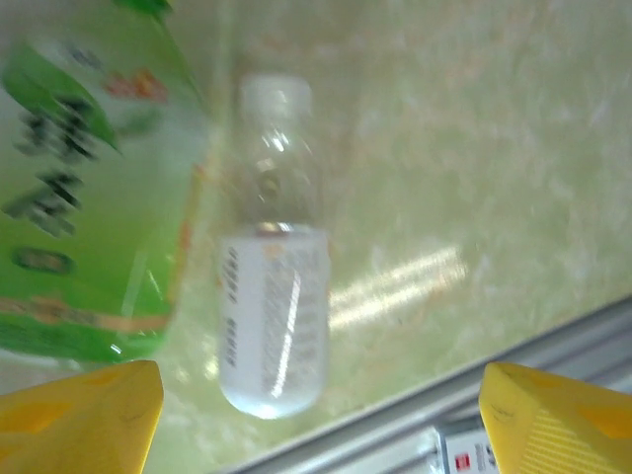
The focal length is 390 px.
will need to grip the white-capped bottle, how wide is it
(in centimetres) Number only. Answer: 5.7
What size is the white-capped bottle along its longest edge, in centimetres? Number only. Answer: 20.4
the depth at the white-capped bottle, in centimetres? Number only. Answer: 19.8
